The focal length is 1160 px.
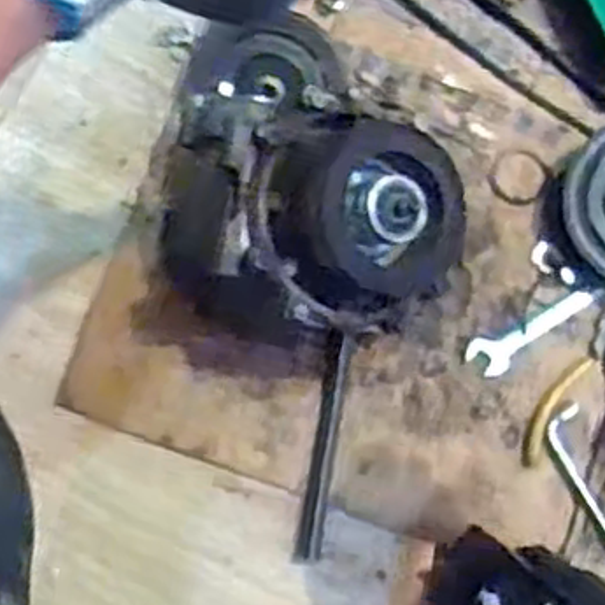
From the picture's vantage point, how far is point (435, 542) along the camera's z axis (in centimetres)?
73.9

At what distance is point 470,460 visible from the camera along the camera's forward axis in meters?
0.74

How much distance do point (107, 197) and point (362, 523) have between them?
27.0 cm

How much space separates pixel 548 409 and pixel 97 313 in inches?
11.77

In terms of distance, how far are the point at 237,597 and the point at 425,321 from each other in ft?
0.70

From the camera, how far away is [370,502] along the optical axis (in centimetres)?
74.7

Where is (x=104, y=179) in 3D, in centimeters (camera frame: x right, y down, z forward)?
(-12.9, -8.0, 77.7)

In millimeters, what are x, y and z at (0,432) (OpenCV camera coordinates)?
(-187, 81, 736)

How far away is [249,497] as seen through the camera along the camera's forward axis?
0.74m

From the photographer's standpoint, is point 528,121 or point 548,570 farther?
point 528,121

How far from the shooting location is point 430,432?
0.75m

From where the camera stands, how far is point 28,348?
754mm

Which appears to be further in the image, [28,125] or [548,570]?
[28,125]

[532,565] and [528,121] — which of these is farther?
[528,121]

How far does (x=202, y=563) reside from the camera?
2.436 feet

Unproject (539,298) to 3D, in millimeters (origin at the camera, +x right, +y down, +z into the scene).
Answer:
(156, -2, 760)

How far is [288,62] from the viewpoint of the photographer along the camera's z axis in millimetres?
759

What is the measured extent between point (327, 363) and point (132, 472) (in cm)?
14.2

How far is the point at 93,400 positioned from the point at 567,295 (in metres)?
0.31

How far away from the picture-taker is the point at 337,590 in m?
0.74

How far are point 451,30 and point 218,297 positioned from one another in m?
0.23
